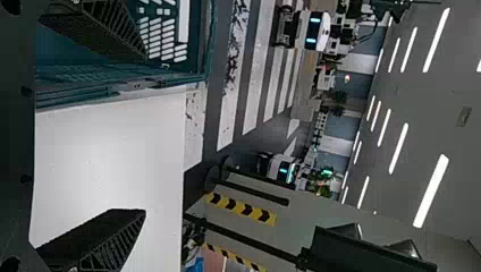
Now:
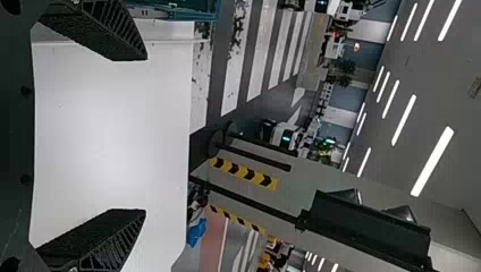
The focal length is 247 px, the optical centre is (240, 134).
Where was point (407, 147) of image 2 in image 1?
[405, 176]
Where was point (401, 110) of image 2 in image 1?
[395, 138]
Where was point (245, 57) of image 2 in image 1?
[240, 93]
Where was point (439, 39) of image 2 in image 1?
[424, 70]
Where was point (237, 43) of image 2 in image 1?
[231, 80]
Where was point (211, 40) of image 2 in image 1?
[206, 78]
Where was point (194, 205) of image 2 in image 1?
[190, 244]
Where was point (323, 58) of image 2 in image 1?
[316, 90]
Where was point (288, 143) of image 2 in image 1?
[285, 175]
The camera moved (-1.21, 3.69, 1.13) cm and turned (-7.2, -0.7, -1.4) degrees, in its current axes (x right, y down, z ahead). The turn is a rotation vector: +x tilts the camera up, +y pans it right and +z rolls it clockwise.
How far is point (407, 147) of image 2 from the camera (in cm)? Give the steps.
Match in image 1: (405, 176)
Lens distortion: small
Corrected for the turn = (405, 176) rotated by (7.2, 0.7, 1.4) degrees = (406, 149)
Shift in y = 149 - 147 = 2 px, too small to triangulate
Depth ≈ 482.5 cm
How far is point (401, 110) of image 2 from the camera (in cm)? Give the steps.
Match in image 1: (395, 138)
Lens distortion: small
Corrected for the turn = (395, 138) rotated by (7.2, 0.7, 1.4) degrees = (400, 111)
Shift in x = 400 - 401 = -1 px, too small to triangulate
Depth ≈ 613.5 cm
